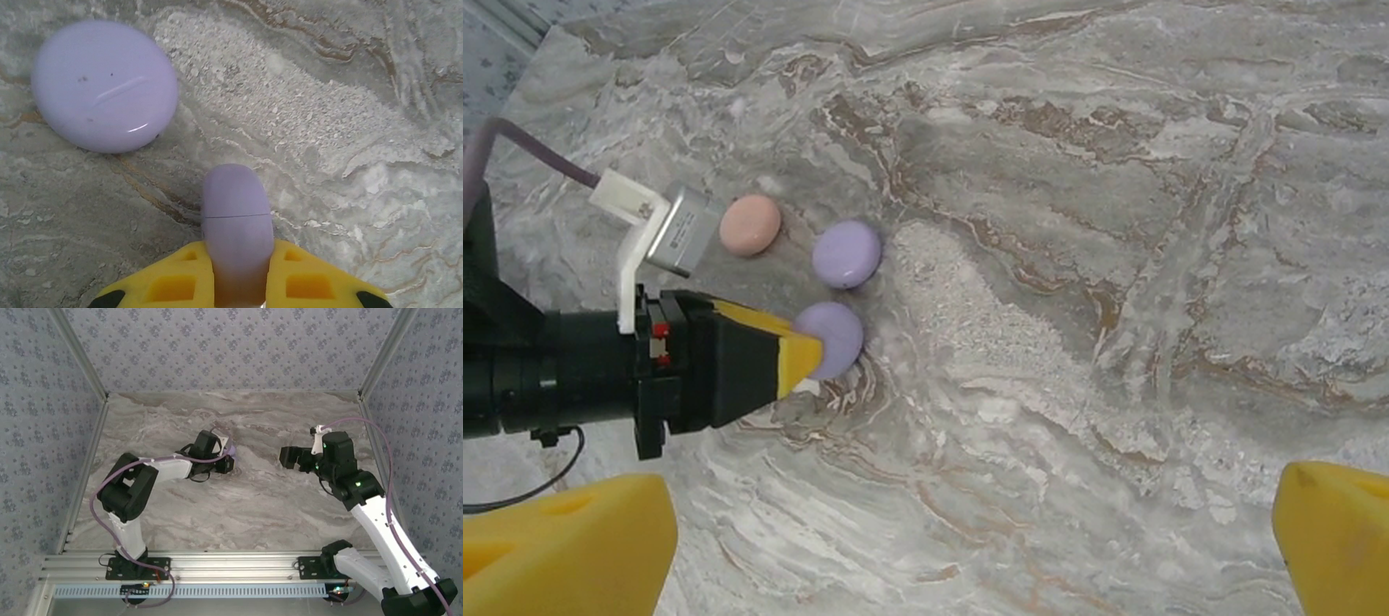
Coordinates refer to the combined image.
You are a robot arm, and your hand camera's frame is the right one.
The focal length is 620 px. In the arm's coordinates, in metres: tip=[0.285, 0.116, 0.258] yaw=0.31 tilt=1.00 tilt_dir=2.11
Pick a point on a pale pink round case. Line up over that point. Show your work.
Pale pink round case: pixel (751, 224)
Spot straight below the gripper: (1146, 574)
Error right in the picture ≈ -0.249 m
Error up in the picture ≈ 0.243 m
Picture right, in the arm's axes = (cos(yaw), sin(yaw)) = (cos(0.31), sin(0.31)) = (0.952, 0.305)
Picture up, in the arm's axes = (-sin(yaw), cos(yaw)) = (-0.305, 0.952)
Move = error right × picture right + error up × picture up = -0.249 × (0.952, 0.305) + 0.243 × (-0.305, 0.952) = (-0.311, 0.155) m
Goal = tip + move = (0.285, 0.116) + (-0.311, 0.155) = (-0.026, 0.271) m
Length of the move = √((-0.311)² + 0.155²) = 0.347 m
Already lined up (within 0.02 m)? 0.347 ≥ 0.02, so no
